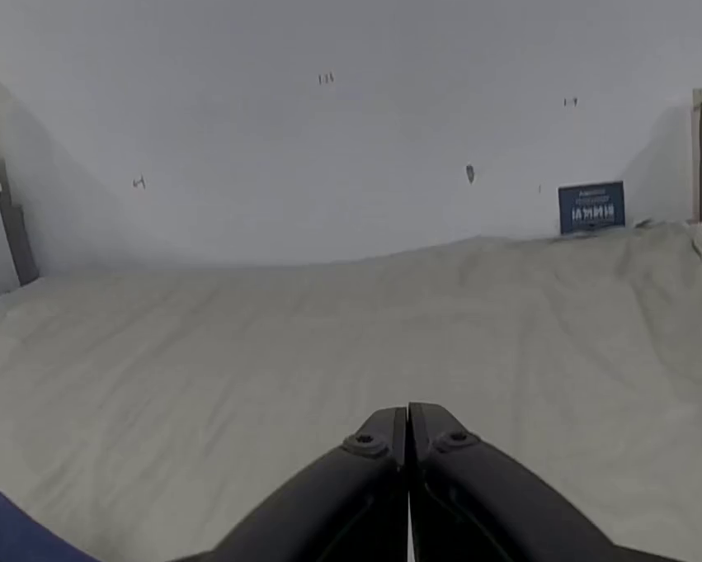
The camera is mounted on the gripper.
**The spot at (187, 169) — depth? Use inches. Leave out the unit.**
51.4

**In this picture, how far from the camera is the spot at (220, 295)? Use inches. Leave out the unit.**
42.2

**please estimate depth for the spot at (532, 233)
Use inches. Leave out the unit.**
45.5

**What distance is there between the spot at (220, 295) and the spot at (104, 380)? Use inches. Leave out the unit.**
15.2

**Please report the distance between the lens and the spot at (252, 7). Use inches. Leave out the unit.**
43.2

